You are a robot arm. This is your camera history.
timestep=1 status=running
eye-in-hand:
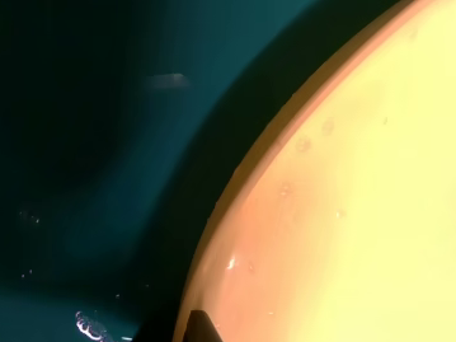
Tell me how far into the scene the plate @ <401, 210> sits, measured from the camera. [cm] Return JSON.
{"value_cm": 10.1}
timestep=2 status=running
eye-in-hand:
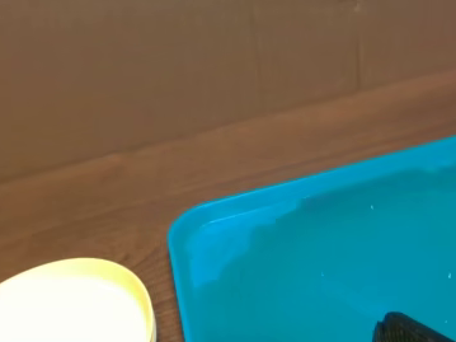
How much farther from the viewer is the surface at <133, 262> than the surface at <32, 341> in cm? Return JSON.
{"value_cm": 7.7}
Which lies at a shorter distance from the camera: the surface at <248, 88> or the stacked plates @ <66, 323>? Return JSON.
{"value": "stacked plates @ <66, 323>"}
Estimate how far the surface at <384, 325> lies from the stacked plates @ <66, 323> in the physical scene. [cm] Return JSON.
{"value_cm": 28.0}
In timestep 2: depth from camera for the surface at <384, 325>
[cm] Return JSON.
{"value_cm": 9.7}
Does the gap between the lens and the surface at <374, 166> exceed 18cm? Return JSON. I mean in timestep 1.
{"value": false}
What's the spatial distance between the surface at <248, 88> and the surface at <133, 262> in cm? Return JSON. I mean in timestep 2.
{"value_cm": 33.4}
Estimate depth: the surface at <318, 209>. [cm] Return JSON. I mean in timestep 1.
{"value_cm": 9.3}
